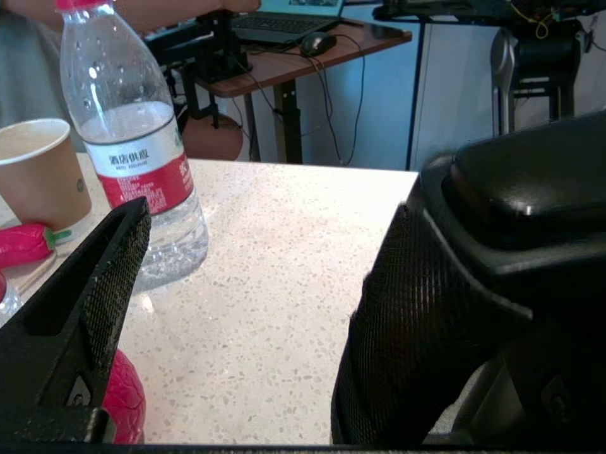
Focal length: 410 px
Operator: Ranking the red toy chilli located at x=12, y=243 and the spot at pixel x=416, y=269 by distance from the camera, which comes out farther? Answer in a sentence.
Robot: The red toy chilli located at x=12, y=243 is further away.
Operator: For this image, determine the depth of the spot at pixel x=180, y=90. Round it. Answer in a sentence.
Robot: Its depth is about 37 in.
Operator: please estimate depth for the tan paper cup located at x=31, y=169
Round it. Tell me briefly.
Robot: 12 in, roughly.
